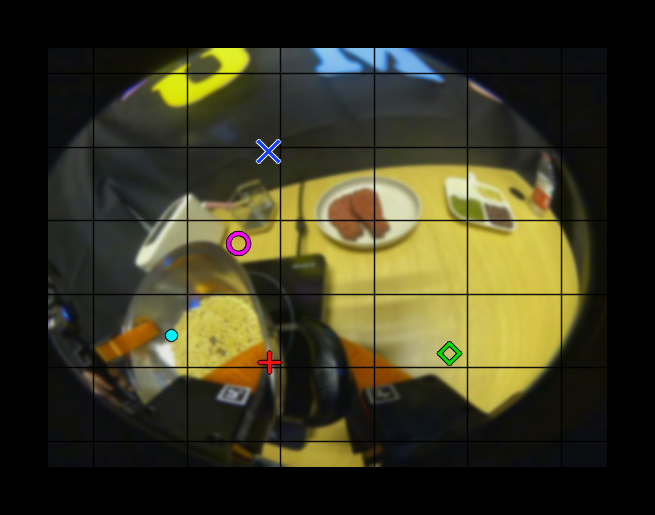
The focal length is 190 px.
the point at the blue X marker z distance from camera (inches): 16.2
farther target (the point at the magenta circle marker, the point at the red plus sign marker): point at the magenta circle marker
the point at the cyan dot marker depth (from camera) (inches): 6.7
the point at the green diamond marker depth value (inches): 7.0
